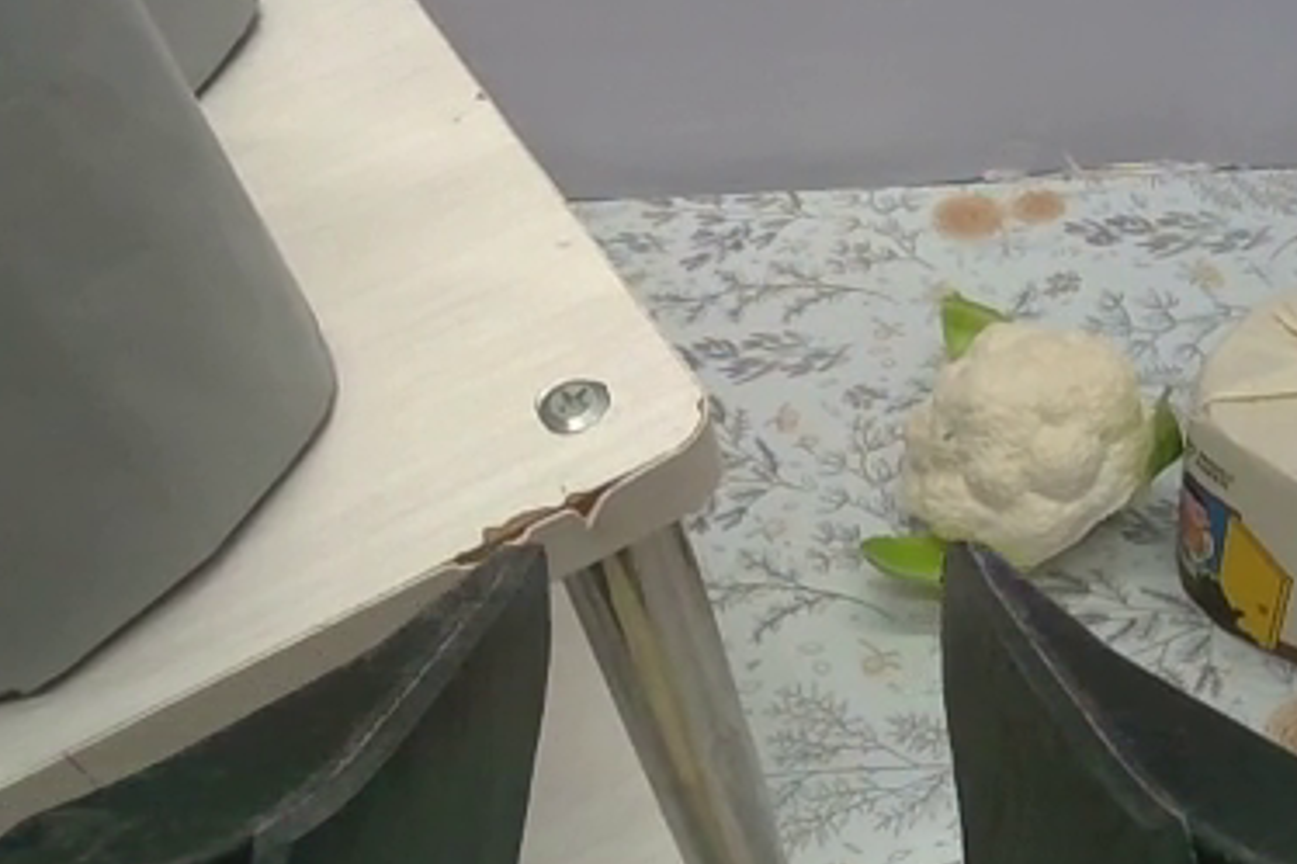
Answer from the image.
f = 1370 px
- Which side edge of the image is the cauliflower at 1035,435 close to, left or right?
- right
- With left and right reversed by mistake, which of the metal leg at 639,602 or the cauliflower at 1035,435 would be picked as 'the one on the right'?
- the metal leg
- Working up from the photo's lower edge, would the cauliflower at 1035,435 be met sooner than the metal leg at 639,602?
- no
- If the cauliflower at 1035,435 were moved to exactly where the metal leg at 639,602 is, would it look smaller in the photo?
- no
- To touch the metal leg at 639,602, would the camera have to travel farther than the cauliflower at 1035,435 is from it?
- no
